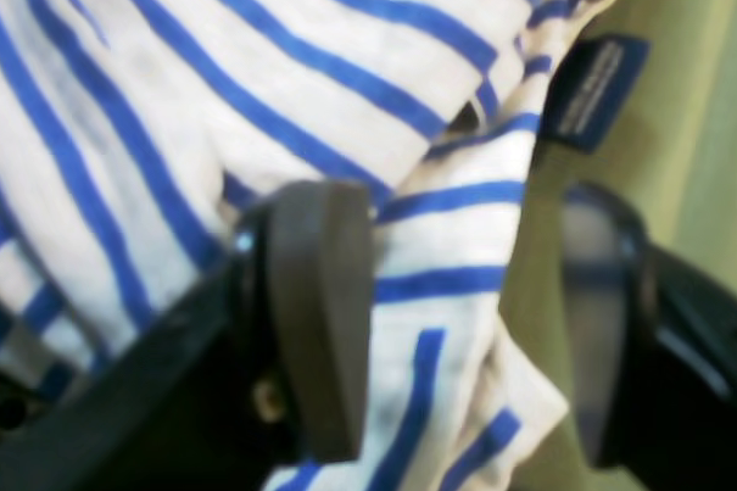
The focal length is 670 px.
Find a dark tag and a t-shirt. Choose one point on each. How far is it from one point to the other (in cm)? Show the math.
Dark tag: at (595, 90), depth ≈ 17.1 cm
T-shirt: at (425, 355), depth ≈ 14.1 cm
Offset across the image ≈ 7.7 cm
Depth offset = 17.1 - 14.1 = 3.0 cm
Straight-line distance = √(offset across the image² + depth offset²) = √(7.7² + 3.0²) = 8.3 cm
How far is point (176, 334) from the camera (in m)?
0.081
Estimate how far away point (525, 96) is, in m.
0.157
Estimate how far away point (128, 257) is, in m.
0.144
